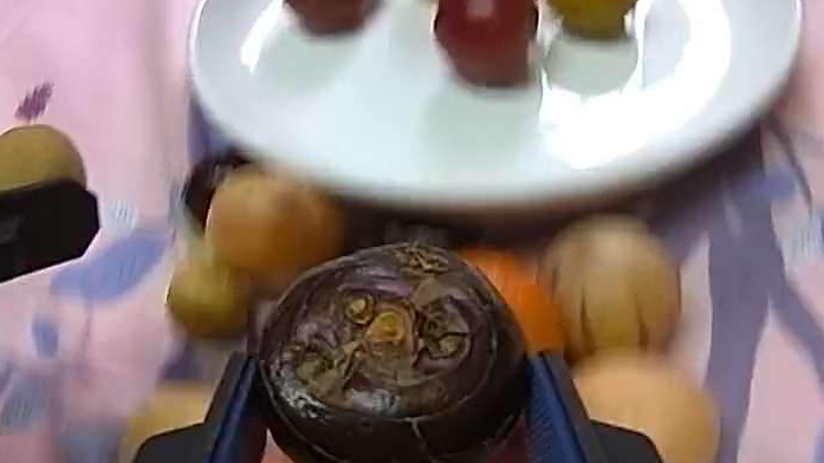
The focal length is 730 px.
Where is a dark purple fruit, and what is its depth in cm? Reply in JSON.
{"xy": [390, 379], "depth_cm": 10.7}
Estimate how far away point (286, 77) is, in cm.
30.7
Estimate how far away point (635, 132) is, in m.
0.252
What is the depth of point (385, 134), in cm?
27.4
